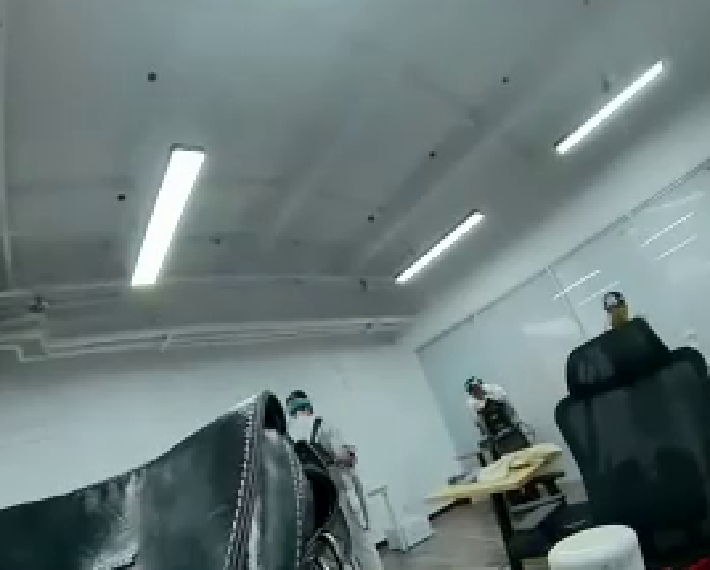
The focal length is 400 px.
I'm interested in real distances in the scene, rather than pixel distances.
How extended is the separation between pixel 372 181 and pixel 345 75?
1489 millimetres

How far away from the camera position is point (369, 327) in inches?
222.93

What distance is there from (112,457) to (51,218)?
7.084ft

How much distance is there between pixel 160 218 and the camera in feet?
7.87

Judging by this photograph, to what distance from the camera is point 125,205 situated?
3.23 m

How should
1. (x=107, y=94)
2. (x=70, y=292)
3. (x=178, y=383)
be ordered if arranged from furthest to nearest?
1. (x=178, y=383)
2. (x=70, y=292)
3. (x=107, y=94)

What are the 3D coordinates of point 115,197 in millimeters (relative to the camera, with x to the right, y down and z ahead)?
(-1913, -850, 3089)

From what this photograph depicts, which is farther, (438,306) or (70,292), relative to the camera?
(438,306)

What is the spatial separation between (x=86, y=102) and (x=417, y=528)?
15.951ft

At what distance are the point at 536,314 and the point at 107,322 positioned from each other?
4846mm

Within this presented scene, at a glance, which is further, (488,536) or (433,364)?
(433,364)

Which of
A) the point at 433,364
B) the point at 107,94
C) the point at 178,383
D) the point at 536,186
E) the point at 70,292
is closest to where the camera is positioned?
the point at 107,94

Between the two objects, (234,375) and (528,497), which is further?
(234,375)

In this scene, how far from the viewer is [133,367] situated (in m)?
3.50

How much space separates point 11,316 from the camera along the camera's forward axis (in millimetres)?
2573

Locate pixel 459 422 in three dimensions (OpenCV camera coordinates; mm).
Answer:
(1519, 1813, 5515)

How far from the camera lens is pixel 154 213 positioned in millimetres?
2343

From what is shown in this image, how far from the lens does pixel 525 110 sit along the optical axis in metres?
4.42

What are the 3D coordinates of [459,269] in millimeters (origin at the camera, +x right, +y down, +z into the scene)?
(1411, -239, 5815)

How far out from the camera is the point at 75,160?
8.548 ft

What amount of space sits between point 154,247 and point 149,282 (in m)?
0.40

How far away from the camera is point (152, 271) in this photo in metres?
2.75

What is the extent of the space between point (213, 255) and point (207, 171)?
124.8cm
